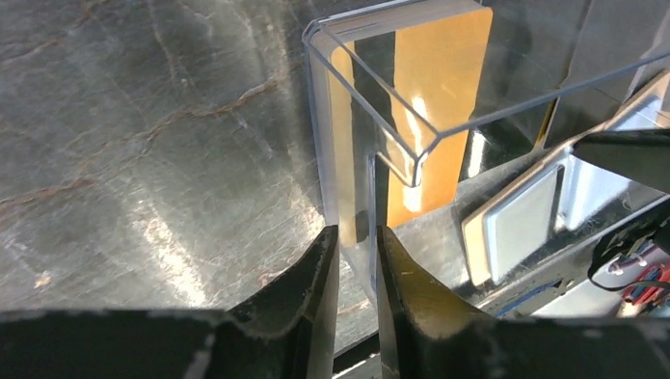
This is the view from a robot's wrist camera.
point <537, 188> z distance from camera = 241 mm
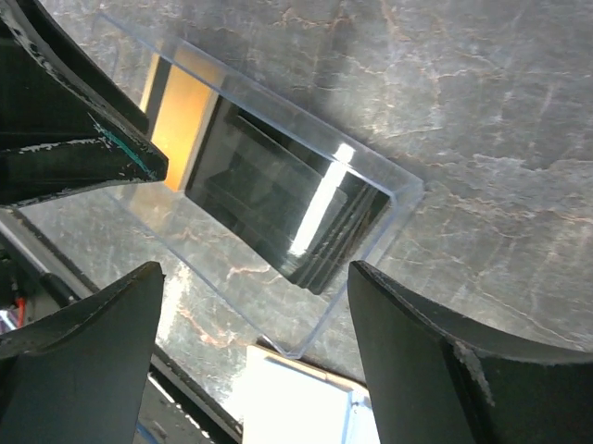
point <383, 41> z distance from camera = 207 mm
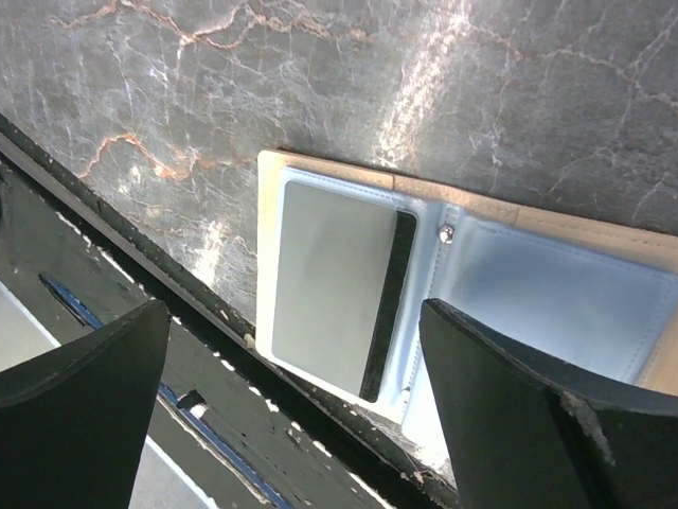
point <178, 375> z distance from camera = 276 mm
